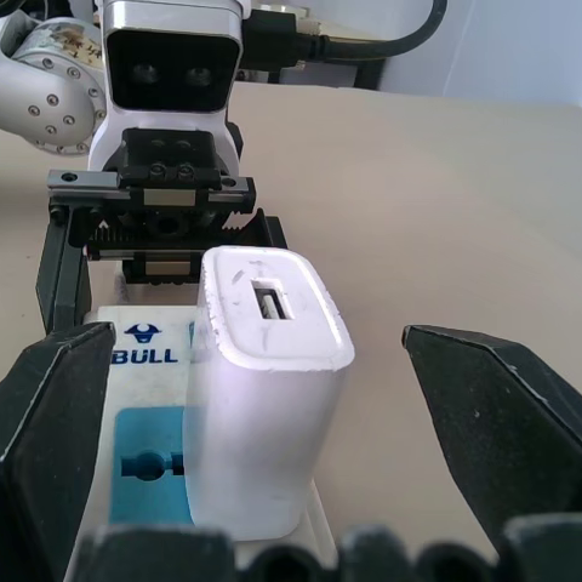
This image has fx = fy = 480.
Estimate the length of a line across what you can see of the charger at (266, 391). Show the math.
True size ≈ 6.6 cm
Opposite edges: (247, 541), (286, 250)
Apparent size = sqrt((286 - 247)^2 + (541 - 250)^2) = 294 px
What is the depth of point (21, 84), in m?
0.248
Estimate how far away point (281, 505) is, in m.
0.096
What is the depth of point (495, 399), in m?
0.073
